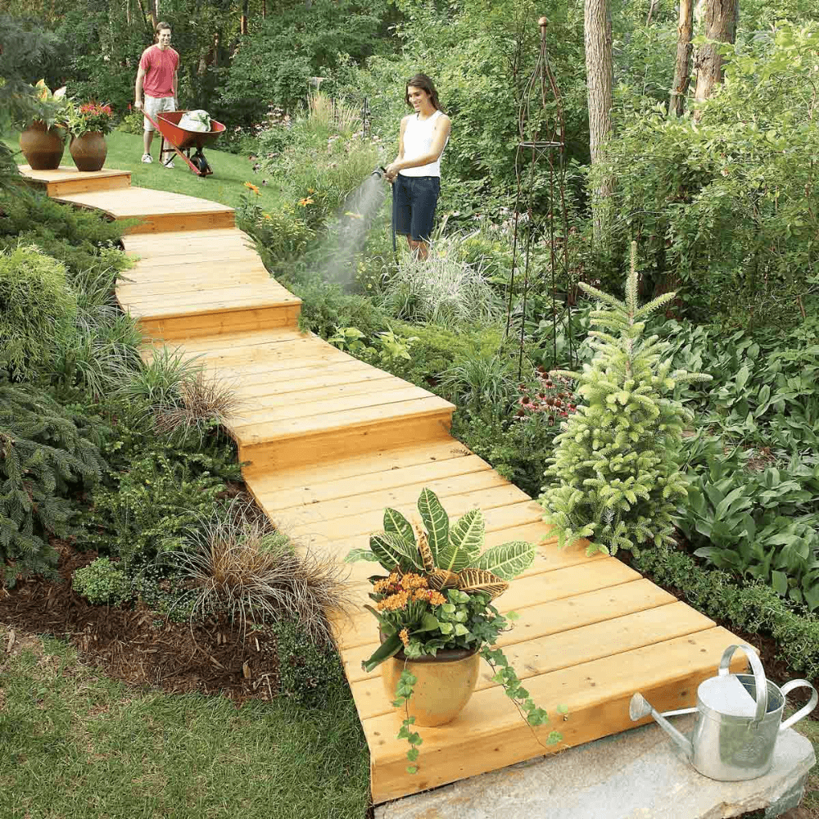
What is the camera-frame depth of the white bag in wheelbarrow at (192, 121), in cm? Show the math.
Edge pixels: (179, 121), (210, 121)
Physical span across the view ≈ 33.2 cm
Span in pixels = 210 - 179 = 31 px
Focal length ≈ 850 px
Distance = focal length · physical span / span in pixels = 850 · 33.2 / 31 = 910.3 cm
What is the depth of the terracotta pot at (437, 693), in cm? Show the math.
Edge pixels: (382, 677), (478, 677)
Physical span across the view ≈ 27.3 cm
Span in pixels = 478 - 382 = 96 px
Distance = focal length · physical span / span in pixels = 850 · 27.3 / 96 = 241.7 cm
